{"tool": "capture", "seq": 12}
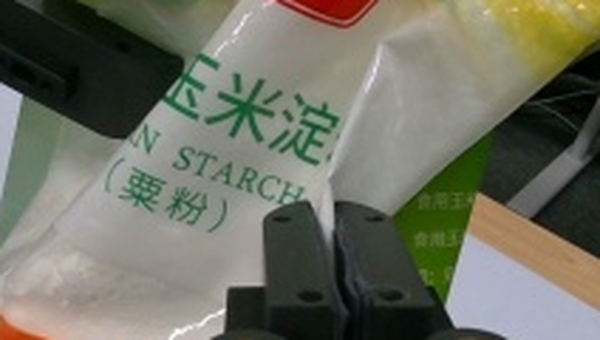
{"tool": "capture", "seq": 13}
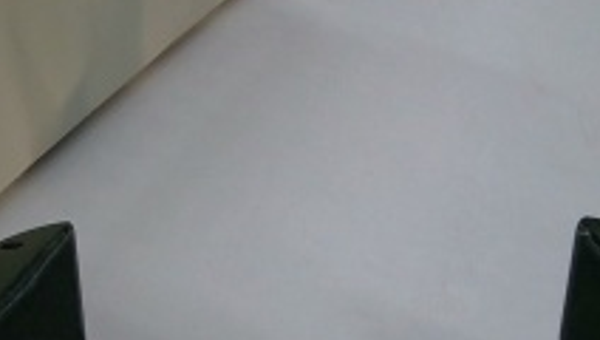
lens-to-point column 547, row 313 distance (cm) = 18
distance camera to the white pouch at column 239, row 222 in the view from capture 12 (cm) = 11
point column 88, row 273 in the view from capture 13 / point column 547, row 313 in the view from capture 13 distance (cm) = 13
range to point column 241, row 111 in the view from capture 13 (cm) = 21
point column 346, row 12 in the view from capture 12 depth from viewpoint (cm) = 10
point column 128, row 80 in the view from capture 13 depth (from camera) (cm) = 21
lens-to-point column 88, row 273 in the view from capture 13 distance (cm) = 16
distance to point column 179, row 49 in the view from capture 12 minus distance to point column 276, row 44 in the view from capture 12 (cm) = 3
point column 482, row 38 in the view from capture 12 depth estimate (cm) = 11
